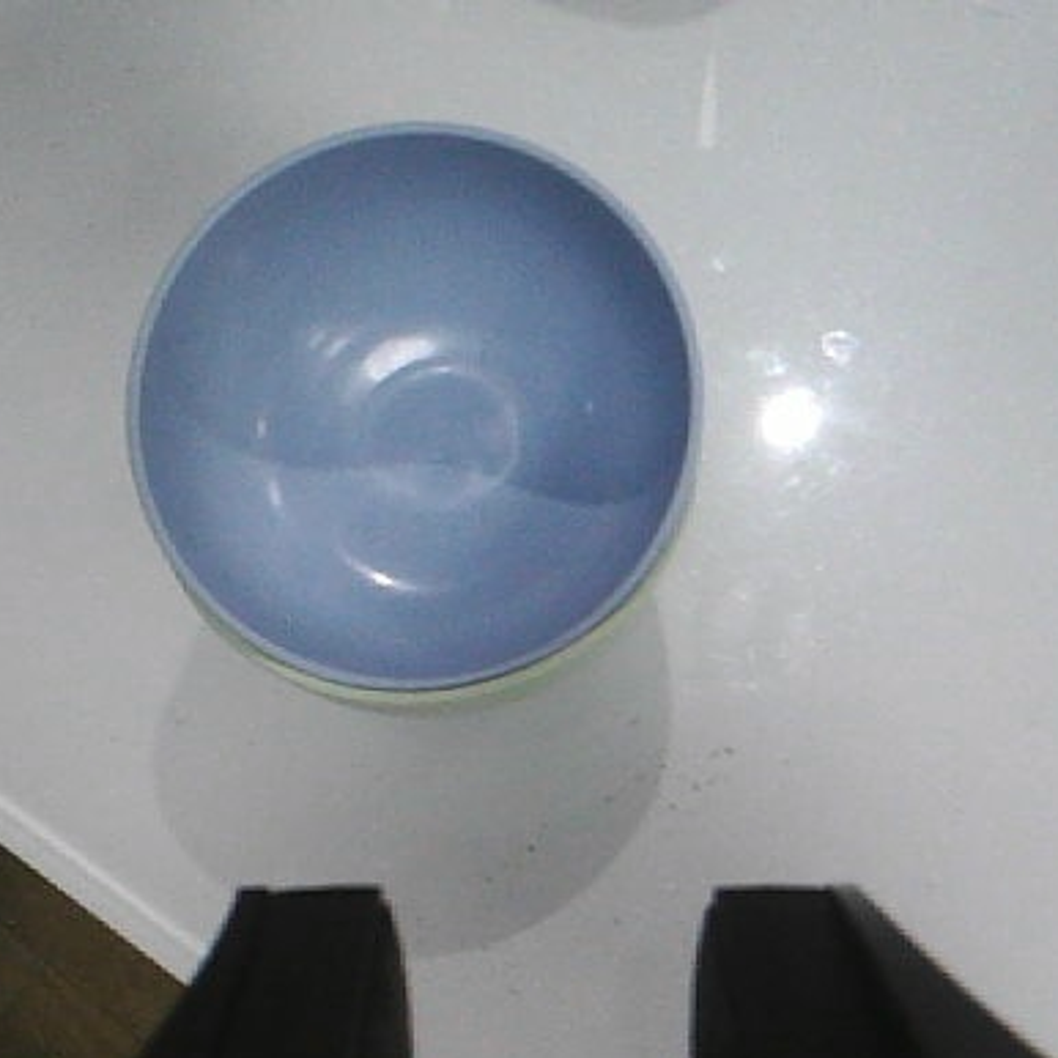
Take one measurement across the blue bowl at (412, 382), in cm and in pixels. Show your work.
Physical span ≈ 13.3 cm
Edge pixels: (130, 408), (694, 408)
Apparent span = 694 − 130 = 564 px
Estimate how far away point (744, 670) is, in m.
0.36
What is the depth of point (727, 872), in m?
0.34
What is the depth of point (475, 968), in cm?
33.7
